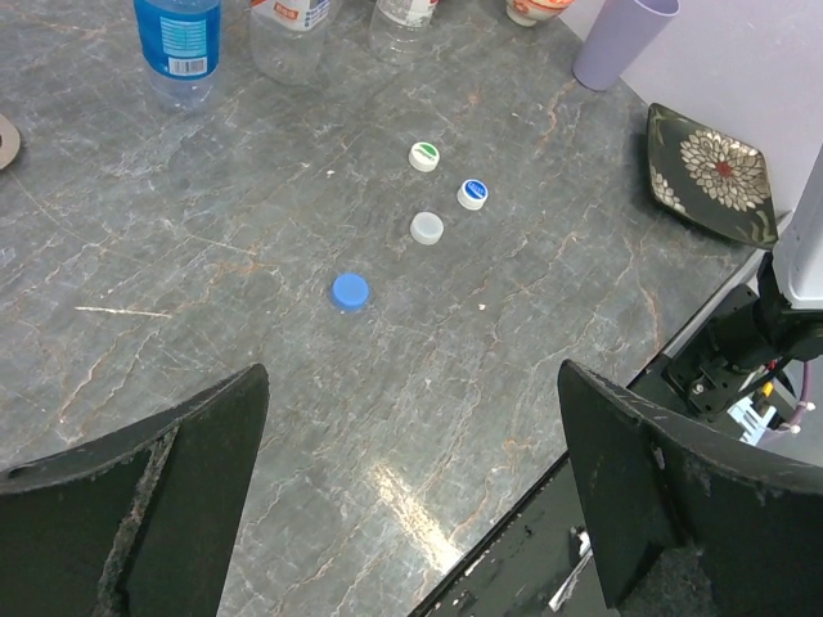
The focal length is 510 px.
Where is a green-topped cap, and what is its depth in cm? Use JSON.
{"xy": [425, 158], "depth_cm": 54.1}
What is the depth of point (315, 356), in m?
0.42
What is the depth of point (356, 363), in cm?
42.9
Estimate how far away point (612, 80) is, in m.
0.70
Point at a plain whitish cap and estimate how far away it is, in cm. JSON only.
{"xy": [425, 229], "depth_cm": 50.0}
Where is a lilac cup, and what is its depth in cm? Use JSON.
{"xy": [624, 39], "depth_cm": 63.3}
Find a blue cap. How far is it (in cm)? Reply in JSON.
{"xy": [349, 291], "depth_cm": 44.5}
